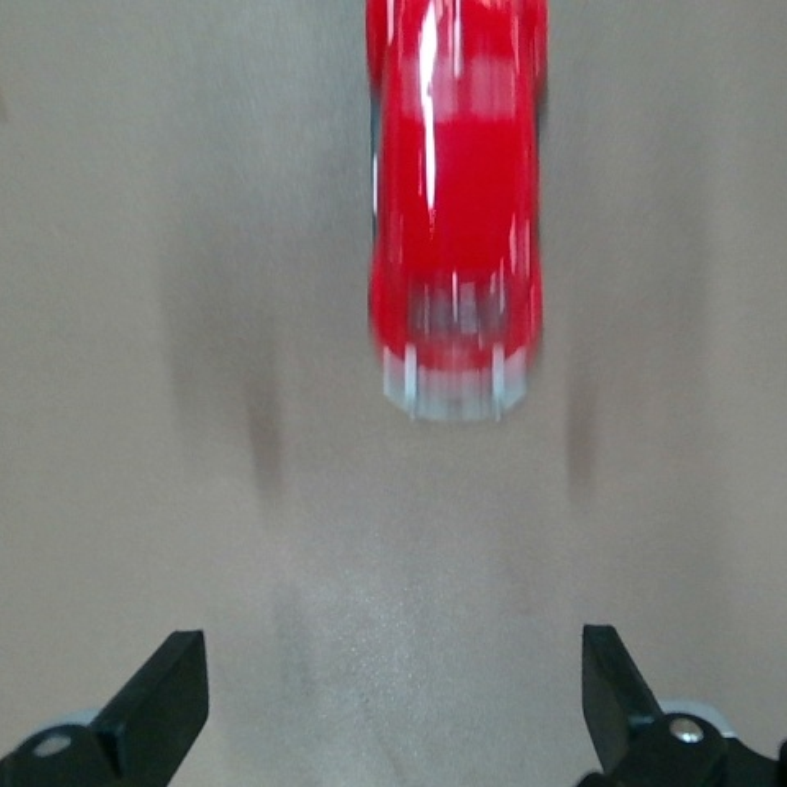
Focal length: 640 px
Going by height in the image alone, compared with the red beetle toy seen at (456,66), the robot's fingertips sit lower.
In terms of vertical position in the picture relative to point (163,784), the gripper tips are further up.
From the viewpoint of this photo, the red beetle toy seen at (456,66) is 13.5 centimeters away.
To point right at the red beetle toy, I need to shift 1.4 centimeters right and 13.6 centimeters up.
